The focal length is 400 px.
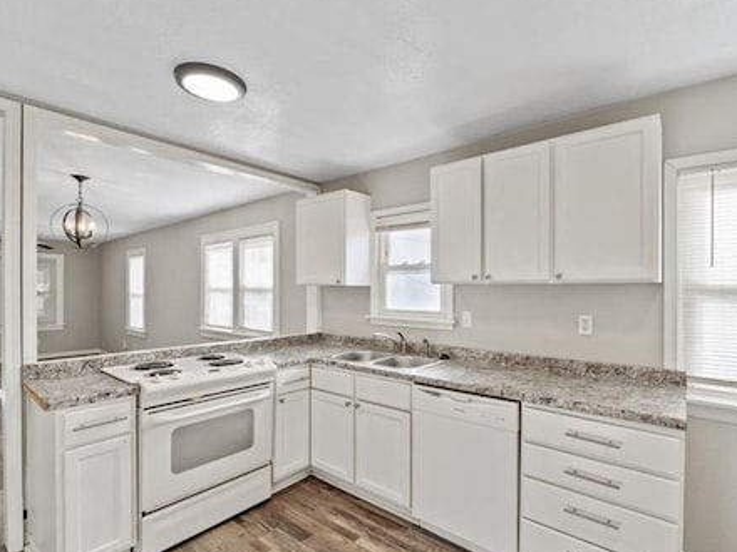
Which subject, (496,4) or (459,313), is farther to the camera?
(459,313)

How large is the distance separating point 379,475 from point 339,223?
6.34 feet

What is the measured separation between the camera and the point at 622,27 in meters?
1.56

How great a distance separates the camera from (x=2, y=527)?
2.40 m

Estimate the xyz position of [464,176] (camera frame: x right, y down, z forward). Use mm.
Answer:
(623, -623, 2504)

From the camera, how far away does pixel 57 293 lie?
8192mm

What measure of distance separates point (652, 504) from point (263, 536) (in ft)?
6.49

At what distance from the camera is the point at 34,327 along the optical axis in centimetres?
224

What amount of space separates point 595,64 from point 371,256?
83.3 inches

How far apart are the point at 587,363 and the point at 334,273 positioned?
199 centimetres

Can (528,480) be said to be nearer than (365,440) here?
Yes

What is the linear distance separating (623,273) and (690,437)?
89cm

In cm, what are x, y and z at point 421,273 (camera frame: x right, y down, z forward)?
(44, -1, 316)

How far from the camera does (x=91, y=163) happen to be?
356 centimetres

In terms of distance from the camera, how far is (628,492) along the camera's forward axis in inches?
60.9

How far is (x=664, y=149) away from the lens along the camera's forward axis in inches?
79.7

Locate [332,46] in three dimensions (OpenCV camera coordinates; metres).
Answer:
(-0.14, -0.98, 1.76)

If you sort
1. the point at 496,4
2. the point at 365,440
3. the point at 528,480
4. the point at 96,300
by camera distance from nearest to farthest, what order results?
the point at 496,4 < the point at 528,480 < the point at 365,440 < the point at 96,300

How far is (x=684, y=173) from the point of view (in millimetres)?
1959

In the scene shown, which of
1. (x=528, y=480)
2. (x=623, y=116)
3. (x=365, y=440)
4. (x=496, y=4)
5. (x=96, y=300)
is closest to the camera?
(x=496, y=4)

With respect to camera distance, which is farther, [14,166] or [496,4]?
[14,166]

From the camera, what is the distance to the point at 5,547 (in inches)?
87.4

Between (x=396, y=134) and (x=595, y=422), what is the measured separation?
6.87 ft
